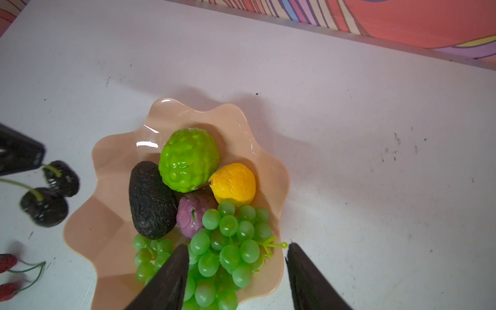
Input: Trimming the picture from its left side, which would disappear sooner: the avocado or the lemon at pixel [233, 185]?
Output: The avocado
Input: In standard image coordinates, is the x value of the avocado greater than half the image width?
Output: No
